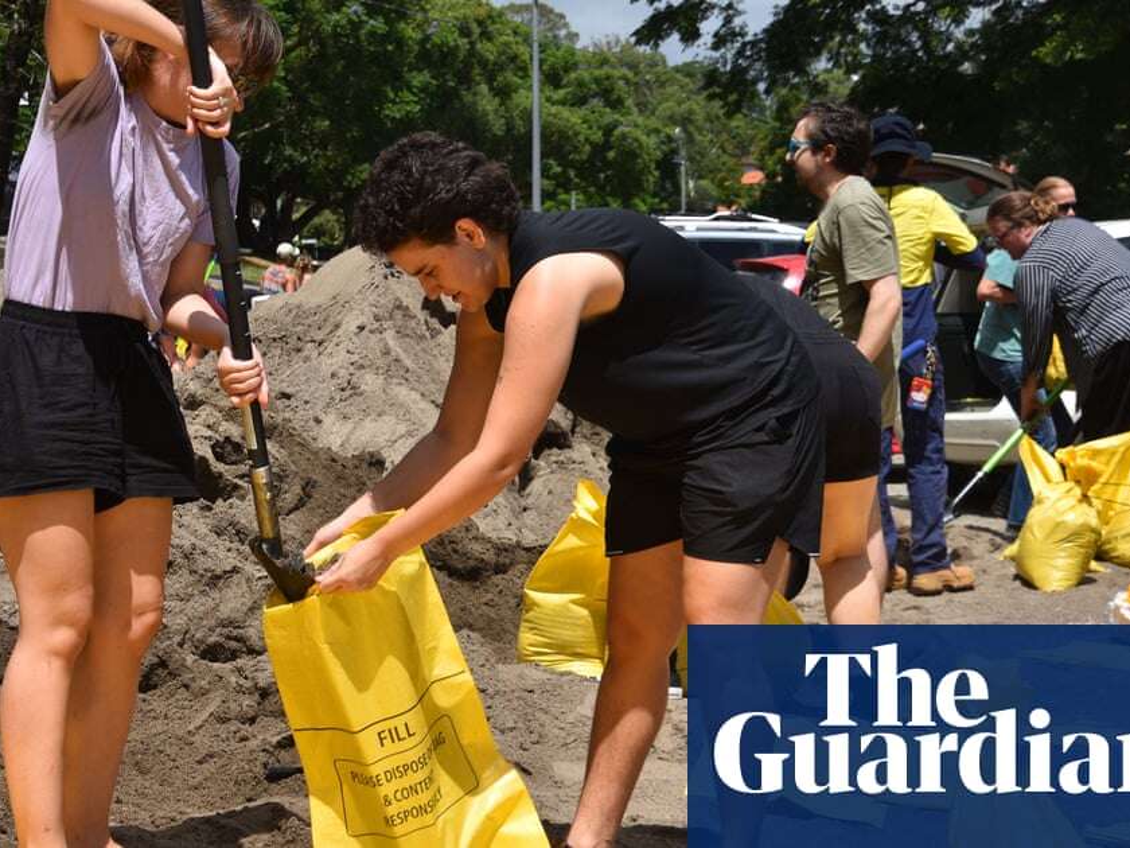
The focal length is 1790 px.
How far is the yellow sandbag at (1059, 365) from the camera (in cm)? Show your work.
Edge pixels: (1055, 336), (1065, 387)
Physical span ~ 25.9 cm
Span in the image = sqrt((1065 - 1055)**2 + (387 - 336)**2) = 52 px
Distance = focal length * physical span / span in the image = 1790 * 25.9 / 52 = 891.6 cm
